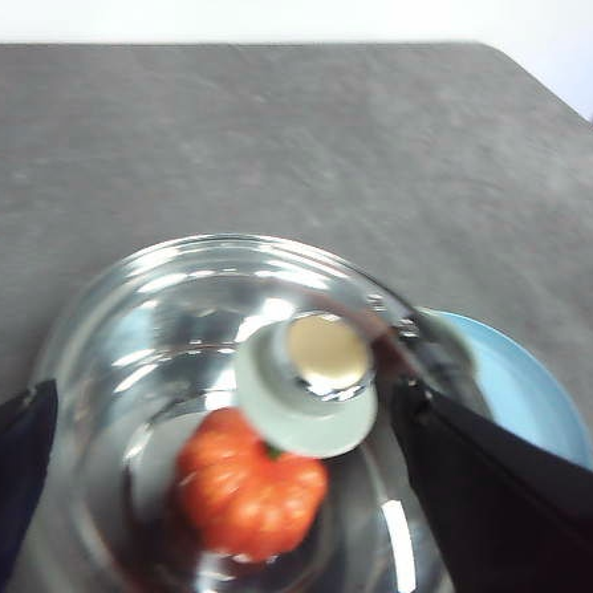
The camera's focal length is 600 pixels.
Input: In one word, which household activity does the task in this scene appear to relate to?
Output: Cooking
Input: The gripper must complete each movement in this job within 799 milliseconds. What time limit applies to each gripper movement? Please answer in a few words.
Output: 799 milliseconds
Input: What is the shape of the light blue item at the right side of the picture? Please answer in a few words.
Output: Round and flat
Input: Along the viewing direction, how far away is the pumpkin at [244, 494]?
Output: 11.6 in
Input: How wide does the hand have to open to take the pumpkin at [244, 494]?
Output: 3.0 in
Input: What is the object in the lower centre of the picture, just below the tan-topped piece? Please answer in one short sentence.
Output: It is a ribbed, orange-red object resembling a small pumpkin.
